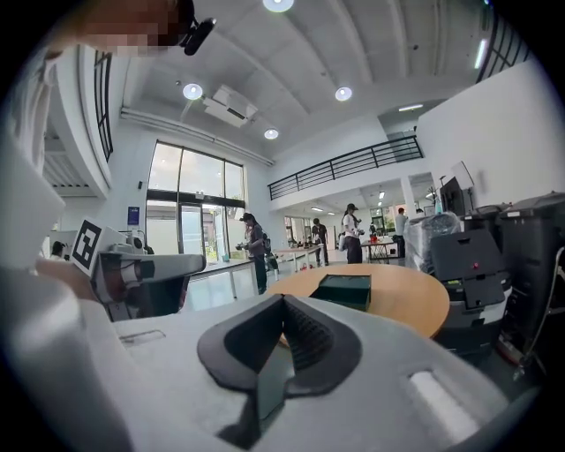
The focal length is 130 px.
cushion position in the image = not in frame
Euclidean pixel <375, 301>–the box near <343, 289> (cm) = 16
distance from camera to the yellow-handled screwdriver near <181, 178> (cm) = not in this picture
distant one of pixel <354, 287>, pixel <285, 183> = pixel <285, 183>
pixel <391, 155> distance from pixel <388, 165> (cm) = 45
